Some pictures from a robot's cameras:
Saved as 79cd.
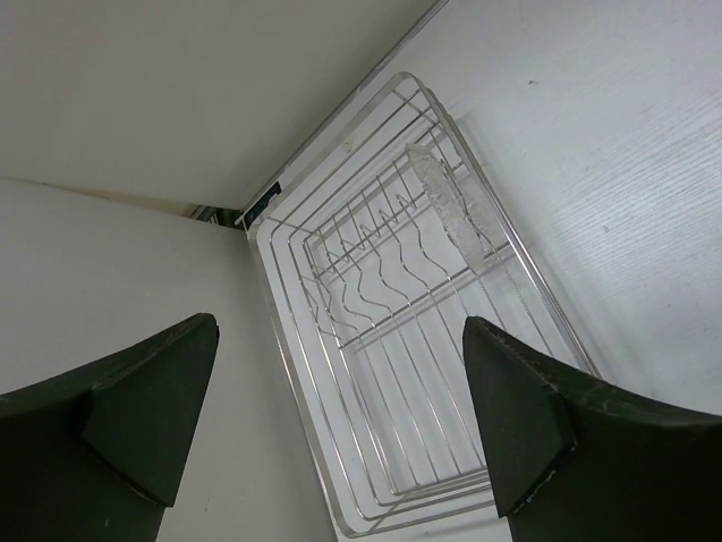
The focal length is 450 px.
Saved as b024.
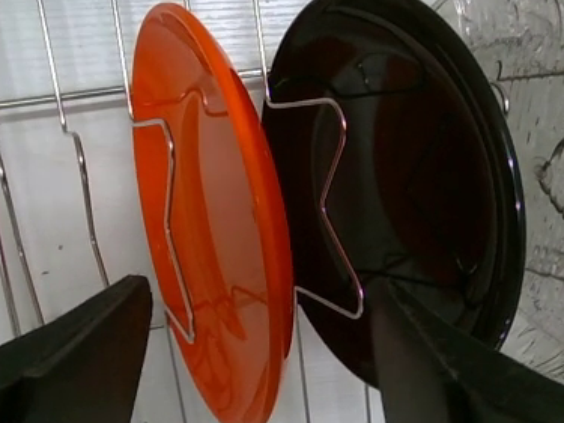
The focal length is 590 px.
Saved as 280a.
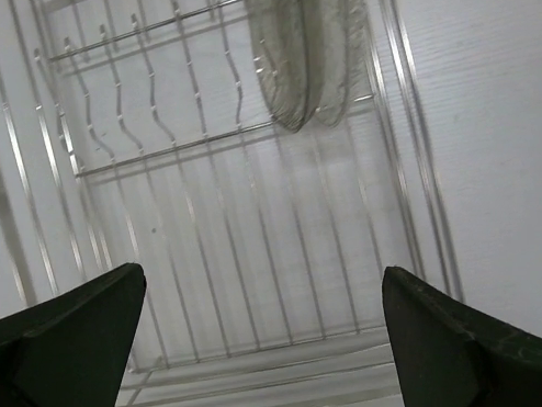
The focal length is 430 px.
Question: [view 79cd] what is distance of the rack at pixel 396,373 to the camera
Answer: Maybe 56.4cm.

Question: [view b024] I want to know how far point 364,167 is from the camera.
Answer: Maybe 20.9cm.

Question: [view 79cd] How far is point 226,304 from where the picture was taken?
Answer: Maybe 73.6cm.

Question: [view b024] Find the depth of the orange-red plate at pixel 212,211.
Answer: About 18.9cm.

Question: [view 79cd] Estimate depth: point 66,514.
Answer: 7.4cm, roughly.

